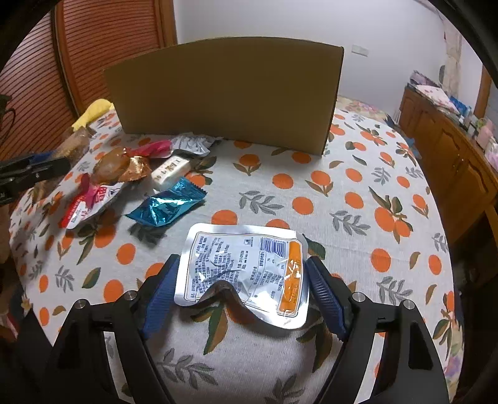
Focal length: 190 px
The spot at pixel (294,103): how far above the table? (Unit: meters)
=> 0.058
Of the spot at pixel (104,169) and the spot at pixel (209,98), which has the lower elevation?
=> spot at pixel (104,169)
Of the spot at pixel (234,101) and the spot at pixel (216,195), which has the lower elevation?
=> spot at pixel (216,195)
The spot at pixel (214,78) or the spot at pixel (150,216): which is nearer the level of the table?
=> spot at pixel (150,216)
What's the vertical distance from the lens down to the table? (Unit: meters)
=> 0.123
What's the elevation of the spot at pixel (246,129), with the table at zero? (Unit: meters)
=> 0.019
